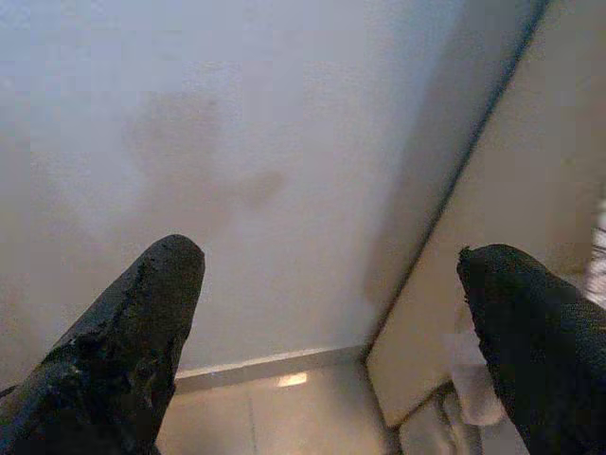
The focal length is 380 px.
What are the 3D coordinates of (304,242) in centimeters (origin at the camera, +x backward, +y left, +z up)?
(-45.7, -0.2, -2.1)

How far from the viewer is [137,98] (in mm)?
270

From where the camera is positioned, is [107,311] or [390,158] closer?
[107,311]

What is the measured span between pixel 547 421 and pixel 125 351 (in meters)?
0.074

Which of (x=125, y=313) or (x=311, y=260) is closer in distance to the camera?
(x=125, y=313)

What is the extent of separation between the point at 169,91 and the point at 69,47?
6.2 cm

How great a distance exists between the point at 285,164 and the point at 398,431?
0.632 meters

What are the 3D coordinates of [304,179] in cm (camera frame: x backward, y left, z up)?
(-37.3, -0.2, 4.4)

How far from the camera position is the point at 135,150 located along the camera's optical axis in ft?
0.998

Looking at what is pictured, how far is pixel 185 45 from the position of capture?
249 millimetres

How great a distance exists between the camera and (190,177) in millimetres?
337

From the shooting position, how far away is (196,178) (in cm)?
33.9

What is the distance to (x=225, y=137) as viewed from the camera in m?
0.313

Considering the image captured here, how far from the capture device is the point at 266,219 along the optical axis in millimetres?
407

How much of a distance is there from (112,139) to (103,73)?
5.6 centimetres

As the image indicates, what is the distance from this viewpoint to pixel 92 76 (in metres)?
0.252

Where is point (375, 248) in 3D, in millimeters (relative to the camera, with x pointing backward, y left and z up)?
(-503, -96, -32)

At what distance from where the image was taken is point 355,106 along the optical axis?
1.044 ft

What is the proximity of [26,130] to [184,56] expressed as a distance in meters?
0.128

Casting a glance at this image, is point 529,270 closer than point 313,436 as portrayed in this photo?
Yes

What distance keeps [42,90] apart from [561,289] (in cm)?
30.2

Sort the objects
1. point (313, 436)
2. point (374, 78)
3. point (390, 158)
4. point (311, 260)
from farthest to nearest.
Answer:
1. point (313, 436)
2. point (311, 260)
3. point (390, 158)
4. point (374, 78)

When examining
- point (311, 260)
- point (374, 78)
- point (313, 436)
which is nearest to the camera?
point (374, 78)
